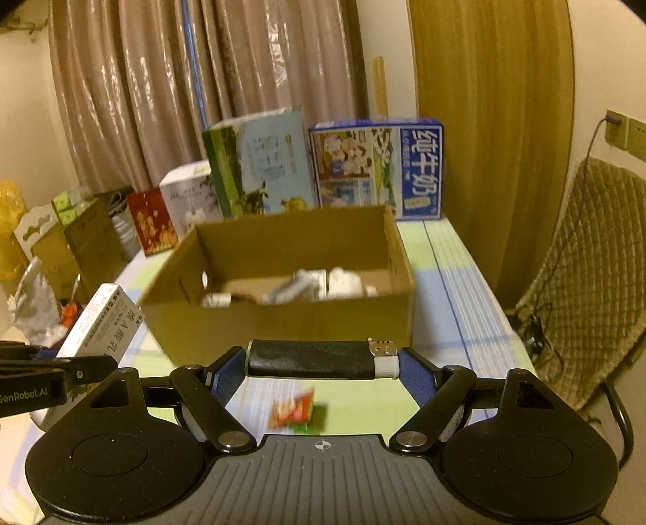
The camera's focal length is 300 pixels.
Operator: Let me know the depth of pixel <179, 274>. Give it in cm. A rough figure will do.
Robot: approx. 44 cm
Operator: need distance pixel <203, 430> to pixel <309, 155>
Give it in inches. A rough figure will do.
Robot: approx. 23 in
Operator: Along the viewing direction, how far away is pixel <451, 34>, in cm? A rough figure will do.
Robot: approx. 47 cm
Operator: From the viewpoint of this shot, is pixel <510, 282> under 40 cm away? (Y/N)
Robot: N
